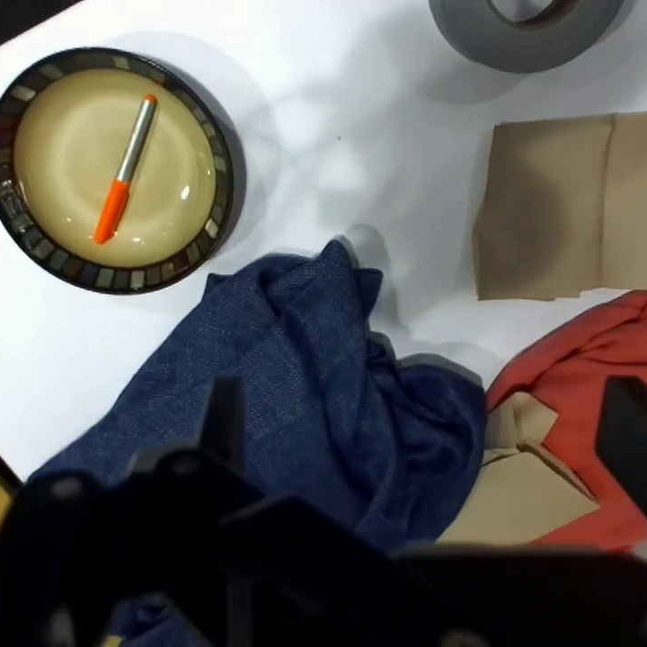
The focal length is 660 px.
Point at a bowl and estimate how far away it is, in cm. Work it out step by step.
Pixel: (61, 154)
Edge pixels: (22, 248), (197, 93)
Size in pixels = √((197 − 22)² + (248 − 93)²) = 234 px
True size ≈ 20.1 cm
Distance = focal length × true size ÷ size in pixels = 660 × 20.1 ÷ 234 = 56.7 cm
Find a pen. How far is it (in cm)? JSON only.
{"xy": [125, 172], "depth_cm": 57.6}
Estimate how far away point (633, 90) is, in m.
0.585
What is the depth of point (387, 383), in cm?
64.8
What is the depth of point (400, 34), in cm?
55.4
